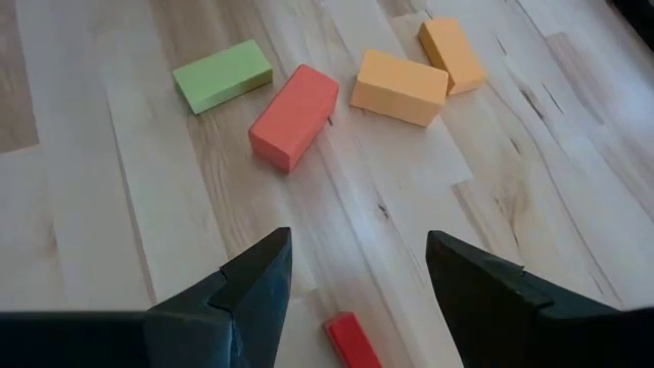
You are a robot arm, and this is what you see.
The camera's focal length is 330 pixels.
(1) In the camera image, is the green block @ [226, 75] up or down from the red block @ [343, 328]?
Solution: up
(2) Which horizontal direction does the red block @ [343, 328] take toward the green block @ [226, 75] in this image, right or left?
Solution: left
(3) If we drive the gripper forward 20 centimeters, do the fingertips go past the point where they'd be even with the orange block @ [284, 129]? (yes/no)
Solution: yes
(4) Considering only the image's vertical axis, to reach the orange block @ [284, 129], which way does the red block @ [343, 328] need to move?
Solution: up
(5) Does going left move the gripper away from the orange block @ [284, 129]? (yes/no)
Solution: no
